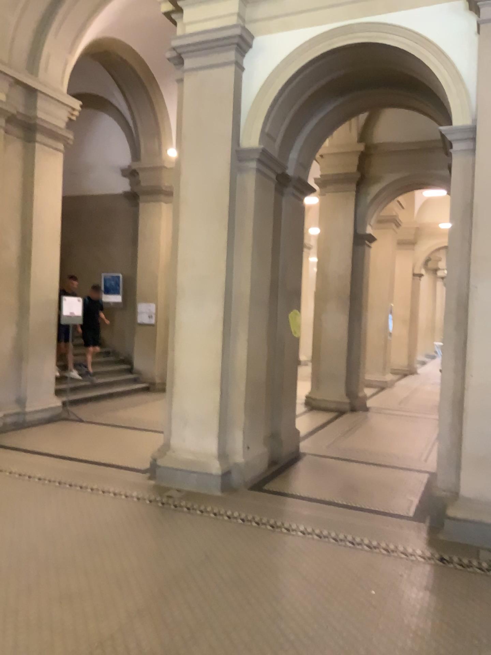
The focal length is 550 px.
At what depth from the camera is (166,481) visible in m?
4.95

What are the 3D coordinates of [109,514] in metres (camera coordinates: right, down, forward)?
(-1.05, 1.51, 4.27)

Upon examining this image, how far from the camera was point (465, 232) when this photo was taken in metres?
4.40

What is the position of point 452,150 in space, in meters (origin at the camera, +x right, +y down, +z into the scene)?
(1.69, -1.38, 4.46)

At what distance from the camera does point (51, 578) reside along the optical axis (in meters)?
3.26

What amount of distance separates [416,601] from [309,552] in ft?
2.65

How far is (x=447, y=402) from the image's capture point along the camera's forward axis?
14.7 feet

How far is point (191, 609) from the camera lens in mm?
3004

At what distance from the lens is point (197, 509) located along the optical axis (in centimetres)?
447

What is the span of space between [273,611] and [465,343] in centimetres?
253

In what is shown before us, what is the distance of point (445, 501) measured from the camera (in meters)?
4.32

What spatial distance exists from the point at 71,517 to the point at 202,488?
1.17 m

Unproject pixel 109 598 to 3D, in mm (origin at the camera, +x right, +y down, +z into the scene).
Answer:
(-751, 1553, 3062)

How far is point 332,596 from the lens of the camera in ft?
10.5

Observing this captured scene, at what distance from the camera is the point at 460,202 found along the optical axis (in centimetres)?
443
